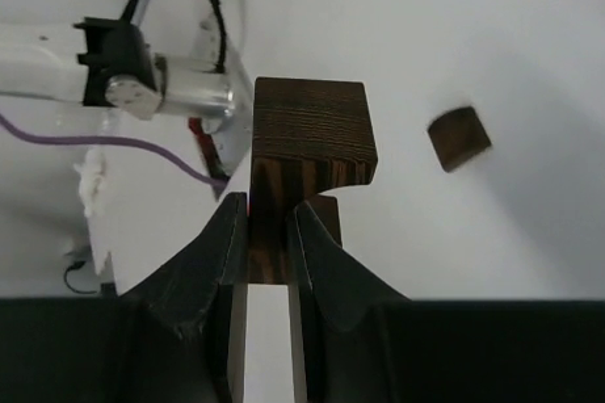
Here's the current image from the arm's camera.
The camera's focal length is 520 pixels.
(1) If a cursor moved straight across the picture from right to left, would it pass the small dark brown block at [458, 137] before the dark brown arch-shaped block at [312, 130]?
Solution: yes
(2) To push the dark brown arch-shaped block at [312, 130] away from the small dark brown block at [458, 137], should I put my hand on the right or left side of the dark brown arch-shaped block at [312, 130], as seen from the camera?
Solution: right
